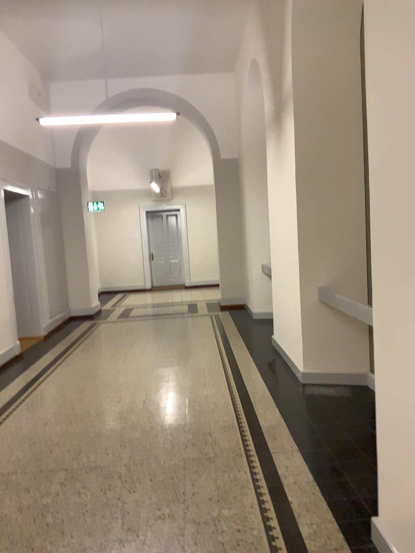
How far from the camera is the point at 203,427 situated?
3.62m

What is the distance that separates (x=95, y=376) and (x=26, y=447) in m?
1.37

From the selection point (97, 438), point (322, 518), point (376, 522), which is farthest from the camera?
point (97, 438)

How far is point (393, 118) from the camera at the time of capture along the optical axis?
1.80 meters

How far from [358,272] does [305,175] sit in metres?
1.07

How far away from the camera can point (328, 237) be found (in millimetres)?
4426

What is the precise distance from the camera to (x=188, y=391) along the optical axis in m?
4.38

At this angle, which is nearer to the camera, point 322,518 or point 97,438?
point 322,518

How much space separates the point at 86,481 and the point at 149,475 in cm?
40

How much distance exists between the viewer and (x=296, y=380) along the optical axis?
447 cm

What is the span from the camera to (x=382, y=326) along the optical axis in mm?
2045

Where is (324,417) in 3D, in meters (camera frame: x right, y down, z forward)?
(0.93, 1.16, 3.65)

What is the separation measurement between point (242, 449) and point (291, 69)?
11.4 feet

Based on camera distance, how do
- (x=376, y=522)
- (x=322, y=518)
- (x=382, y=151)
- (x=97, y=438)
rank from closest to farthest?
(x=382, y=151) → (x=376, y=522) → (x=322, y=518) → (x=97, y=438)

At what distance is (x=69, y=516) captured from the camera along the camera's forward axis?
253 cm

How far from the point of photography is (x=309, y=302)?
14.9 ft

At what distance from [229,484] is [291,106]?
343cm

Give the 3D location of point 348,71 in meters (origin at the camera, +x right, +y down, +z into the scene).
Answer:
(1.29, -1.81, 4.18)

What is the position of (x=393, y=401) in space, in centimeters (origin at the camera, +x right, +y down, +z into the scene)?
(81, 57, 200)

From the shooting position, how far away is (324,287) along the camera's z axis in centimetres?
449

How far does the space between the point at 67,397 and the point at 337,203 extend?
3.14 metres

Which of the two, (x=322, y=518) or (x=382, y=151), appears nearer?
(x=382, y=151)

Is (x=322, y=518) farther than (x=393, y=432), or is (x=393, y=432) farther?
(x=322, y=518)
